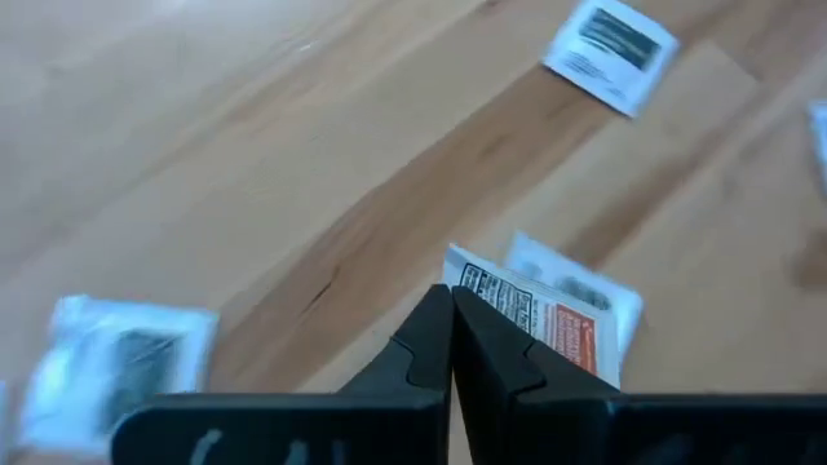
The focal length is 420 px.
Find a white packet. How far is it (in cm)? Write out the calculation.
Position in the image: (575, 328)
Edge pixels: (448, 252), (617, 353)
Size in pixels = √((617 − 448)² + (353 − 252)²) = 197 px
Actual size ≈ 8.2 cm
Distance from the camera = focal length × actual size ÷ size in pixels = 420 × 8.2 ÷ 197 = 17.5 cm
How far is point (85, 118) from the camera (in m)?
0.187
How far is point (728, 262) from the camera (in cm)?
19.5
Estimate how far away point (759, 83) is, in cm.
22.1
